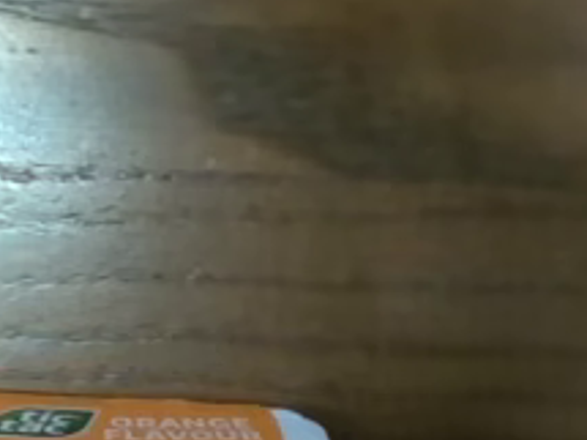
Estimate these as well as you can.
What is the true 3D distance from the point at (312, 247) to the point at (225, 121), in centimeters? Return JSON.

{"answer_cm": 1.5}

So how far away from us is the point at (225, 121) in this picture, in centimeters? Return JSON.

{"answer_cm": 8.3}

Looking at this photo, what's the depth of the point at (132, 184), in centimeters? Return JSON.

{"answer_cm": 8.3}

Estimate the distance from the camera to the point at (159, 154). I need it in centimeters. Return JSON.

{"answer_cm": 8.3}

